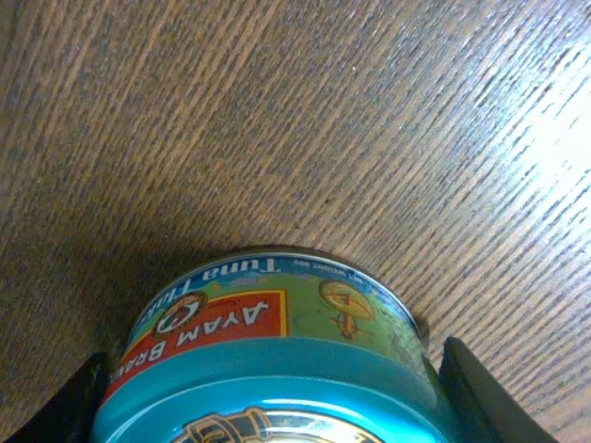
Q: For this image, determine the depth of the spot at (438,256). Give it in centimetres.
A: Approx. 9.1 centimetres
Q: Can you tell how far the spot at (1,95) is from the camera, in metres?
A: Approx. 0.073 metres
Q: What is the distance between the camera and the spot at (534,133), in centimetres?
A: Approx. 8.1 centimetres
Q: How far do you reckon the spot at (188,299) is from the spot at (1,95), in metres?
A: Approx. 0.052 metres
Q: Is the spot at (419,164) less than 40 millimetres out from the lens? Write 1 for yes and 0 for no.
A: 0
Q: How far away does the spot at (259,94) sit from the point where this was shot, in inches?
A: Approx. 3.0 inches
